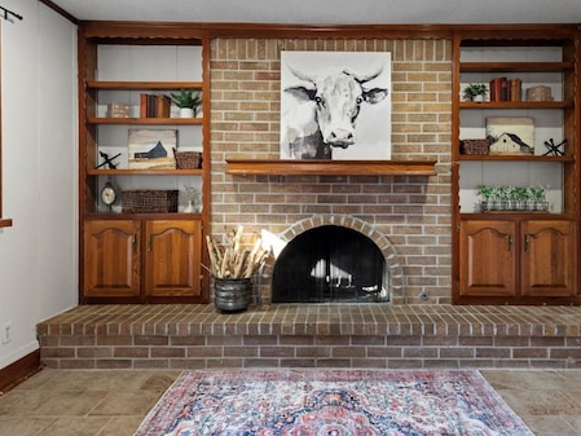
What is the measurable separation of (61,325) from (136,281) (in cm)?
60

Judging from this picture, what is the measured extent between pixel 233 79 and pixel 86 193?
1.45 m

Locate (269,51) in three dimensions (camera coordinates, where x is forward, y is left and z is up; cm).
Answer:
(349, 16, 131)

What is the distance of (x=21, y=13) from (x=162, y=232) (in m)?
1.71

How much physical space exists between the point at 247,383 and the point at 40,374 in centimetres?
136

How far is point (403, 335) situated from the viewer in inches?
119

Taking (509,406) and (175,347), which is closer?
(509,406)

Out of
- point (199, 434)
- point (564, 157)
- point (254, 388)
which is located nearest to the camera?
point (199, 434)

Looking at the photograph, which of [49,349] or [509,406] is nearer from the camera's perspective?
[509,406]

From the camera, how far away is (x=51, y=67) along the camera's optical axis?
3.26 metres

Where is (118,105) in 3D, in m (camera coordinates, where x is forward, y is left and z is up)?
(3.63, 1.34, 0.89)

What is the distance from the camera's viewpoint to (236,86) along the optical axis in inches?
139

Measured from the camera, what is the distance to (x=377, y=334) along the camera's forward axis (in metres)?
3.03

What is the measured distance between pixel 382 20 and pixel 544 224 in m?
2.00

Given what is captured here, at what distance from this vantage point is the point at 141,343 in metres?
3.15

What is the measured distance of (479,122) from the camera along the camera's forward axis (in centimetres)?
356

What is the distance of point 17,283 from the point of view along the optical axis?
9.73 ft

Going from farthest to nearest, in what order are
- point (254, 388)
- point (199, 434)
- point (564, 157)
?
point (564, 157), point (254, 388), point (199, 434)

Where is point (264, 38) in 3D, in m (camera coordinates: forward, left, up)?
(3.48, 0.20, 1.41)

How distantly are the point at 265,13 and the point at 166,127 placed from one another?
4.08 feet

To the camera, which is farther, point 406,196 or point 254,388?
point 406,196

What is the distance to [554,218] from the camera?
3.36 meters

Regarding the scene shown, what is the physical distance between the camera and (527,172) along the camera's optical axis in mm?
3553
